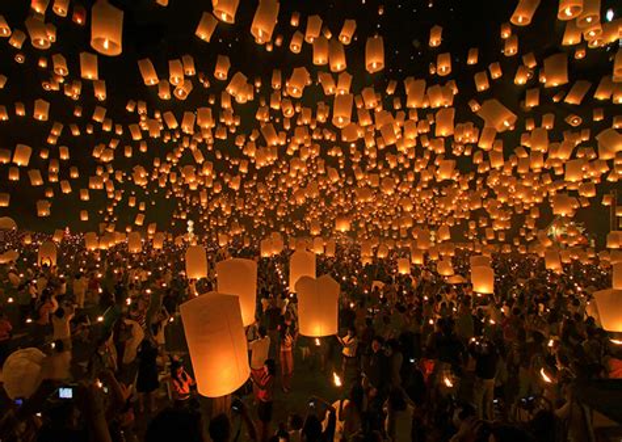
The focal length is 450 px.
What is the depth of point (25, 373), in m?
3.098
